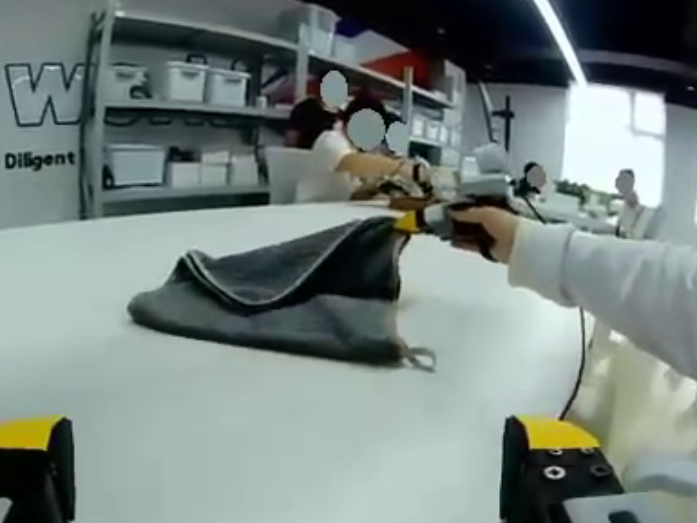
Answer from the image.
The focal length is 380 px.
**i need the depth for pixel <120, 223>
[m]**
0.980 meters

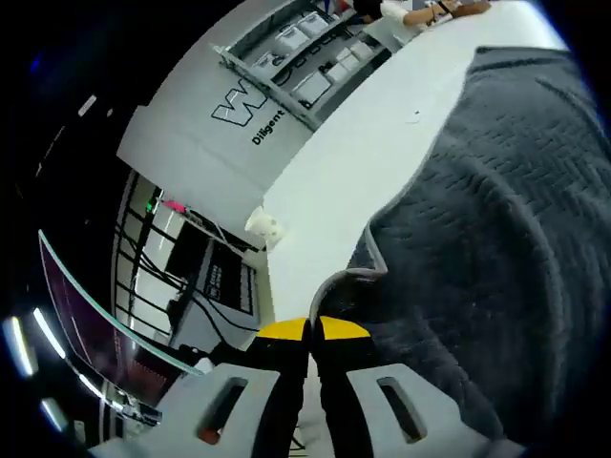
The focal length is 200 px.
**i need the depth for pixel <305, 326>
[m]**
0.097 meters

